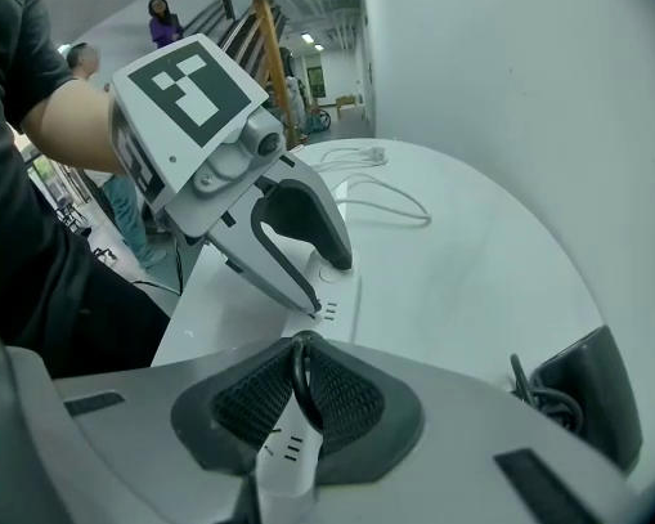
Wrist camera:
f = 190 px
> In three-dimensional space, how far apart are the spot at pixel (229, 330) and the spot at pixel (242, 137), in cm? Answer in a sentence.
From the spot at pixel (229, 330) to the spot at pixel (242, 137) it is 17.8 centimeters.
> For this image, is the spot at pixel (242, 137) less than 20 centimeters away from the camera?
yes
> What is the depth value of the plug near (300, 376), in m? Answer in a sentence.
The depth of the plug near (300, 376) is 0.098 meters.
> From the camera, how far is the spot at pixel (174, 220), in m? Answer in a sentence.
The depth of the spot at pixel (174, 220) is 0.085 meters.
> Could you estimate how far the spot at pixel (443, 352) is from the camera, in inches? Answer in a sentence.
The spot at pixel (443, 352) lies at roughly 6.2 inches from the camera.
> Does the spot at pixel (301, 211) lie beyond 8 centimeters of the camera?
yes
